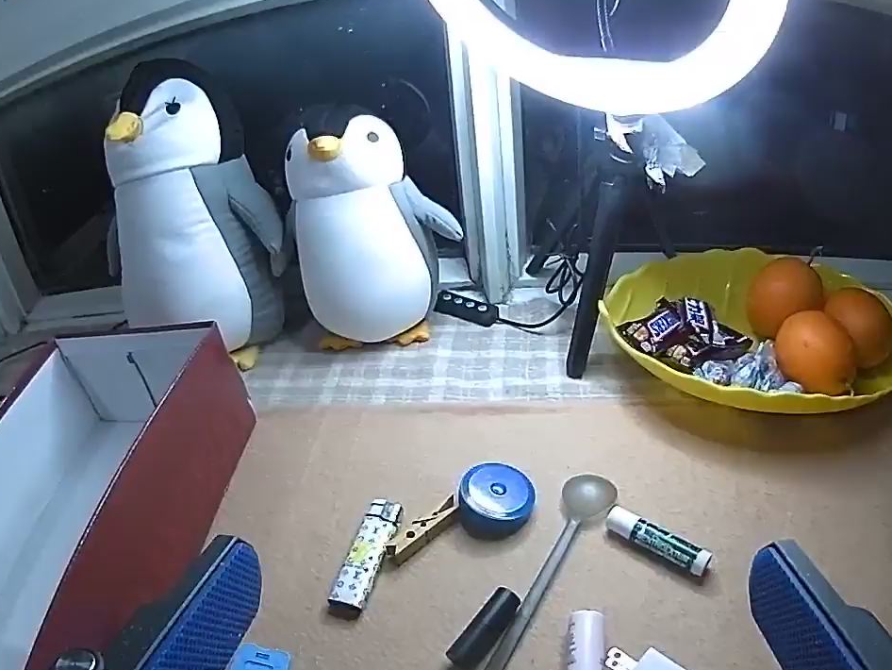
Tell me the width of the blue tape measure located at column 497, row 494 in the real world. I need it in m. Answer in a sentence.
From the image, the width of the blue tape measure located at column 497, row 494 is estimated at 0.051 meters.

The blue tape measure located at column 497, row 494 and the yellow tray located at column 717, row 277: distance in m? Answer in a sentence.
As the crow flies, the blue tape measure located at column 497, row 494 to the yellow tray located at column 717, row 277 is 0.311 meters.

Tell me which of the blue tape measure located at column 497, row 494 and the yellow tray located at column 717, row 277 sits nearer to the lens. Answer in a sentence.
From the camera's viewpoint, the closer of the blue tape measure located at column 497, row 494 and the yellow tray located at column 717, row 277 is the blue tape measure.

